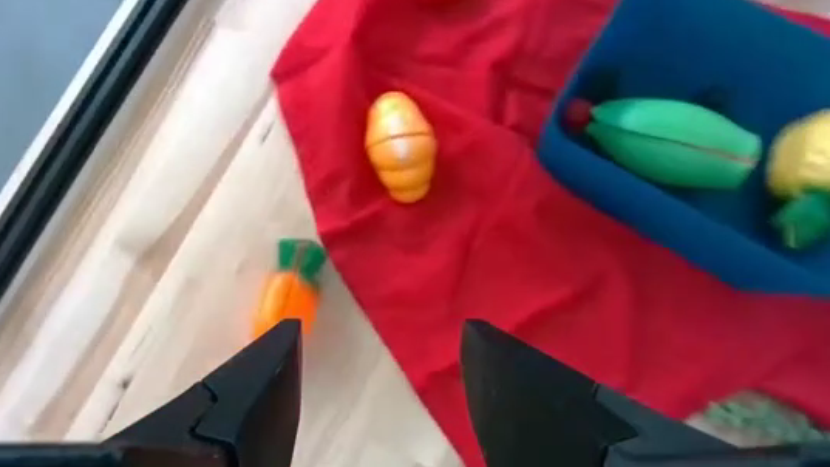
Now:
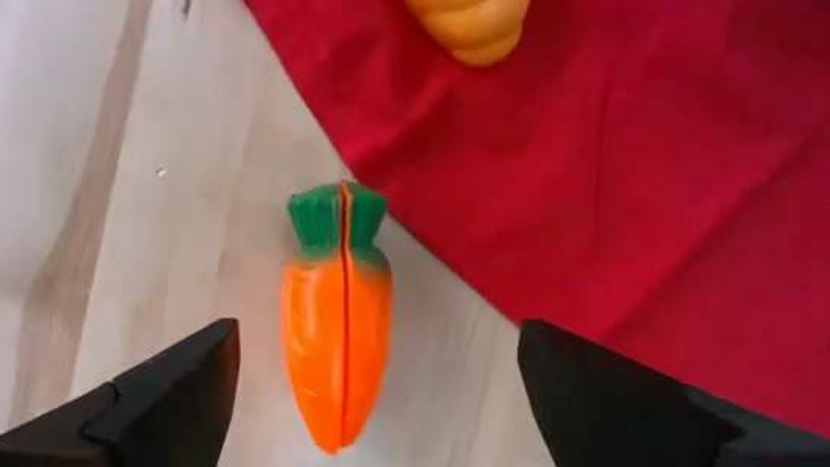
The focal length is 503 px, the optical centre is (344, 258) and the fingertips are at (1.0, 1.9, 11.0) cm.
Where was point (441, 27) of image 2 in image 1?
[384, 177]
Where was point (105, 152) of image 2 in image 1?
[202, 197]
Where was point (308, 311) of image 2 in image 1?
[269, 295]
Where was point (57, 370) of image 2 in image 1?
[139, 298]
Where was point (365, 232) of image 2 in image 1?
[309, 265]
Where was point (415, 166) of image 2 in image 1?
[354, 245]
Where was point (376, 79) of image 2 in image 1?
[342, 195]
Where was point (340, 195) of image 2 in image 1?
[302, 243]
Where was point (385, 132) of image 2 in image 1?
[341, 222]
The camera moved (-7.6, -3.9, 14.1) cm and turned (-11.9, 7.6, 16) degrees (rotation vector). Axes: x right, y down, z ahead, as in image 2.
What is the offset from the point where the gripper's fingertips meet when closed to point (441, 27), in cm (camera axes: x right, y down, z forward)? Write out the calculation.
In image 1: (384, 177)
Lens distortion: small
Corrected for the turn = (384, 177) rotated by (11.9, -7.6, -16) degrees = (278, 66)
Shift in x = 278 - 441 = -163 px
Pixels from centre = 278 - 344 = -66 px
Depth = (focal length × move right - pixels from centre × move ahead) / shift = (503 × (-7.6) - (-66) × 14.1) / (-163) = (-3822.8 - (-930.6)) / (-163) = -2892.2 / (-163) = 17.7 cm
Right of the camera = (x - centre x) × depth / focal length = (441 - 344) × 17.7 / 503 = 3.4 cm
Down from the camera = (y - centre y) × depth / focal length = (27 - 258) × 17.7 / 503 = -8.1 cm
From the fingertips = (right, down, depth) - fingertips = (3.4, -8.1, 17.7) - (1.0, 1.9, 11.0) = (2.4, -10.0, 6.7) cm
Would the fingertips close on that exact spot? no
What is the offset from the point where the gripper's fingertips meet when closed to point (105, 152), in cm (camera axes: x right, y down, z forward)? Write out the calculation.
In image 1: (202, 197)
Lens distortion: small, but there's too little parallax to triangulate reliably
Depth by eye ≈ 18.5 cm
Right of the camera = (x - centre x) × depth / focal length = (105 - 344) × 18.5 / 503 = -8.8 cm
Down from the camera = (y - centre y) × depth / focal length = (152 - 258) × 18.5 / 503 = -3.9 cm
From the fingertips = (right, down, depth) - fingertips = (-8.8, -3.9, 18.5) - (1.0, 1.9, 11.0) = (-9.8, -5.8, 7.5) cm
Would the fingertips close on that exact spot? no
